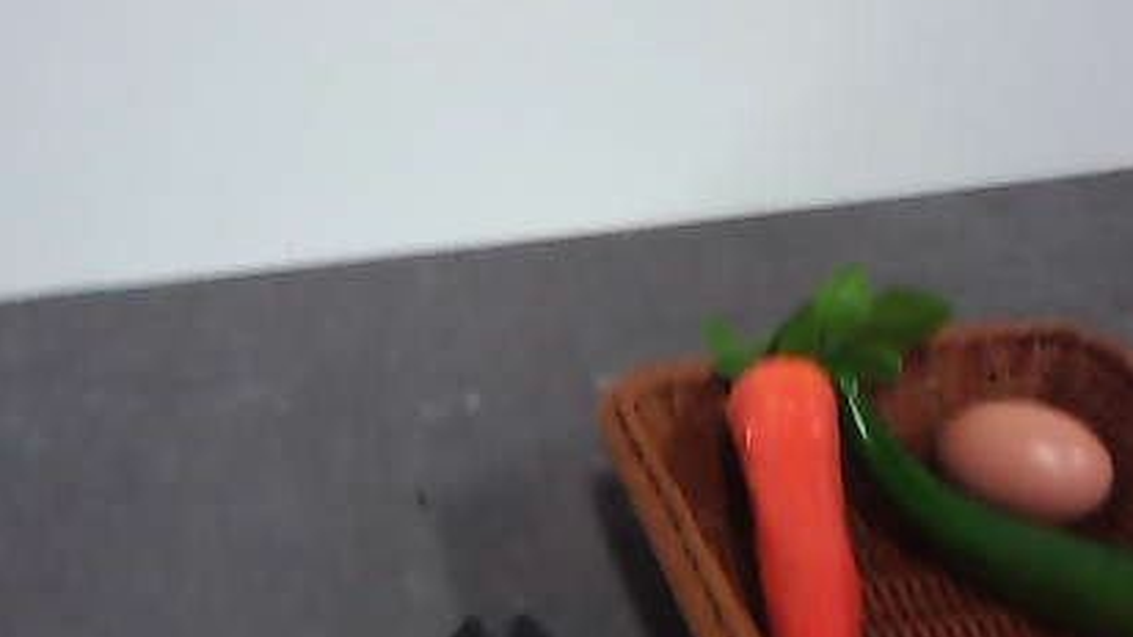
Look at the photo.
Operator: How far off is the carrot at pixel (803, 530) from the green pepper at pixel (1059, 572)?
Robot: 7.8cm
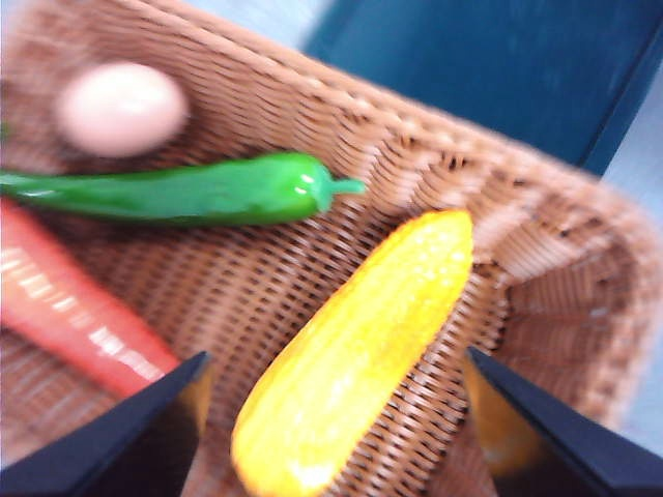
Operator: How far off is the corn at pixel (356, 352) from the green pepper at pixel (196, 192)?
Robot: 10.7cm
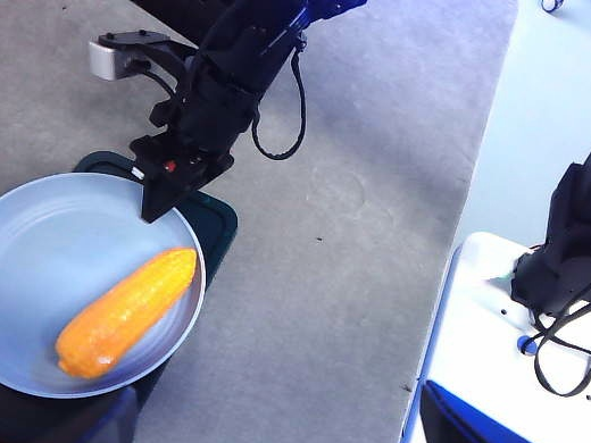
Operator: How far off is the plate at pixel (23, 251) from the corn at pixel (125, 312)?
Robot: 12.5cm
